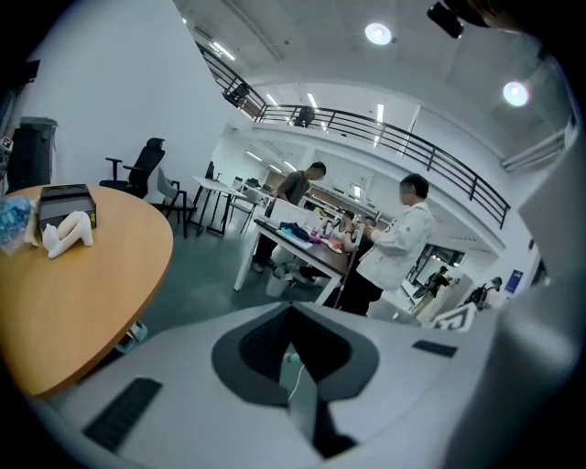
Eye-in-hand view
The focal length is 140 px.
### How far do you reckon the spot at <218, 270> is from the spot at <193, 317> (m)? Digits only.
0.61

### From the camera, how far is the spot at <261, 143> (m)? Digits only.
4.29

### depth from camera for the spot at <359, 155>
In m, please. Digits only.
2.65

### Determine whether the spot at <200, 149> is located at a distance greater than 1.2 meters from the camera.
yep

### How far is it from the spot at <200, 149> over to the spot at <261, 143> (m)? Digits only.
3.12

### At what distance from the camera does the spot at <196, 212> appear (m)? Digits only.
2.29

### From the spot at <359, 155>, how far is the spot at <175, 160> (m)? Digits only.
3.47

